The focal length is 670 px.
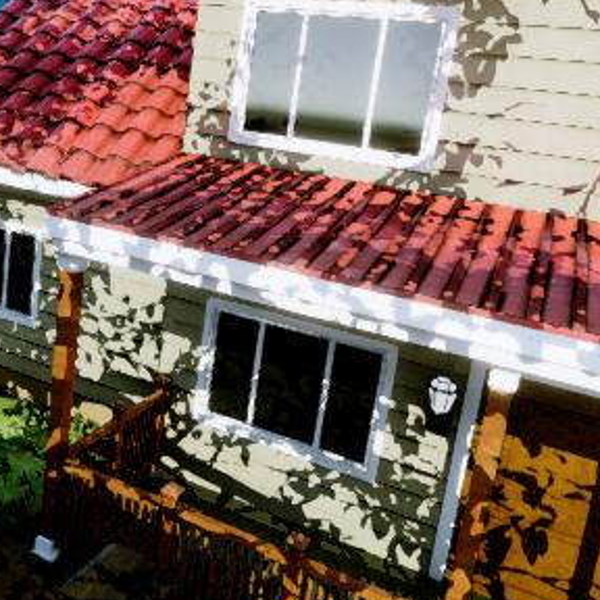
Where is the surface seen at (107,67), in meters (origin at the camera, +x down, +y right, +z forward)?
(-3.22, -2.68, 8.72)

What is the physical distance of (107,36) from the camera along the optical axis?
913 cm

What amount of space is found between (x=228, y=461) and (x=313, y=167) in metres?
3.24

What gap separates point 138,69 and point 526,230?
5.75m

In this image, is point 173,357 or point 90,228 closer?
point 90,228

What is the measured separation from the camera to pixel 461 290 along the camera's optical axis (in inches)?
167

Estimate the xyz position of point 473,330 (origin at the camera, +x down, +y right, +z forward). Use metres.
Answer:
(0.15, 0.99, 4.03)

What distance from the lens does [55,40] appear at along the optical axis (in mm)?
9462

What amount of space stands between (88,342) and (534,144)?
5.96 m

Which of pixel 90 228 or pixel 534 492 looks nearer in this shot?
pixel 90 228

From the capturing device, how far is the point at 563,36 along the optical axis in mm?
5321

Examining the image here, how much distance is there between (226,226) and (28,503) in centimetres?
423

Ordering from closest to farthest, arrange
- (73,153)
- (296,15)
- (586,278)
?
(586,278), (296,15), (73,153)

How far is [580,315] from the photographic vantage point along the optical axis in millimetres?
4014

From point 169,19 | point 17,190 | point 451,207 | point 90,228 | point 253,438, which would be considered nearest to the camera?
point 90,228

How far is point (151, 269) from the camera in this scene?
15.7 feet

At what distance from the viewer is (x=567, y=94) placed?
213 inches

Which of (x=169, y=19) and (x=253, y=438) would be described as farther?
(x=169, y=19)

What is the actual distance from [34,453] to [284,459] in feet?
10.9

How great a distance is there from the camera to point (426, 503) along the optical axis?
658 centimetres

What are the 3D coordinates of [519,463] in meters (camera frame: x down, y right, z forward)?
(1.39, 1.88, 6.25)

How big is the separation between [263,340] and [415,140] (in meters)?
2.48

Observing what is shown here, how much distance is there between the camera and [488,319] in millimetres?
3989
